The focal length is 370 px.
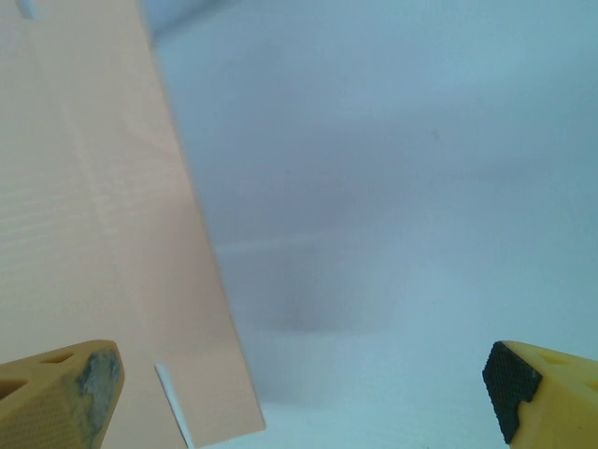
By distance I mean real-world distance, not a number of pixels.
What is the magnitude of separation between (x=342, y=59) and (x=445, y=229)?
18.3 centimetres

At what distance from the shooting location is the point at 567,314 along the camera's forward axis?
188 mm

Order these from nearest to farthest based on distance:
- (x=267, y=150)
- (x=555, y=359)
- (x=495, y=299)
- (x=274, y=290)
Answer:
(x=555, y=359)
(x=495, y=299)
(x=274, y=290)
(x=267, y=150)

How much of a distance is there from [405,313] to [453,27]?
0.22 m

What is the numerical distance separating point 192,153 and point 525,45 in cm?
30.9

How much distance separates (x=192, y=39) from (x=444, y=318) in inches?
17.48

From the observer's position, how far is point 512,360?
83mm

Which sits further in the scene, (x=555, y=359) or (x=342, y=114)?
(x=342, y=114)

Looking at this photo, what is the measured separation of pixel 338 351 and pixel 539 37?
0.25 m

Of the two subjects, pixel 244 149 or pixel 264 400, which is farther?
pixel 244 149

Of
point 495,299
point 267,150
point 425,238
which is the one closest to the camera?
point 495,299

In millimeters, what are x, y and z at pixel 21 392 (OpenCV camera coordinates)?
(-52, 31, 67)

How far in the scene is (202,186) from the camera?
36.5 cm

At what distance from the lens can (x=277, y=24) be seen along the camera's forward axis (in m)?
0.39

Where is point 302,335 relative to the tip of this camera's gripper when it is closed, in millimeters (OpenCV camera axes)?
(0, 44, 167)

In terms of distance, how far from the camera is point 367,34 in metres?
0.32

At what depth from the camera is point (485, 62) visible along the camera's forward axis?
25.4 cm

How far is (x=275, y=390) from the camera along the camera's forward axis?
0.26m

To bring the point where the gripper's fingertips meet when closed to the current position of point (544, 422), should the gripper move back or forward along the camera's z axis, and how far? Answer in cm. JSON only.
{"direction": "back", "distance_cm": 2.1}

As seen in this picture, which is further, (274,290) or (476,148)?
(274,290)

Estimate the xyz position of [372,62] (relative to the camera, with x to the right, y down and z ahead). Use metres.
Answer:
(0.060, -0.136, 0.304)

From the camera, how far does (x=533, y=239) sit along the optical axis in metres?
0.21

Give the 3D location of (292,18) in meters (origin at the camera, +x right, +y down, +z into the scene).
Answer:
(-0.008, -0.213, 0.375)

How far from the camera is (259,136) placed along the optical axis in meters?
0.35

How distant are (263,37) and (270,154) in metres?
0.15

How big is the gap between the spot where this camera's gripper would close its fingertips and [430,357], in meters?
0.15

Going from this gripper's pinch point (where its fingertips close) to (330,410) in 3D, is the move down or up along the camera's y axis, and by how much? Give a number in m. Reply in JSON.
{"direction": "down", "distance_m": 0.084}
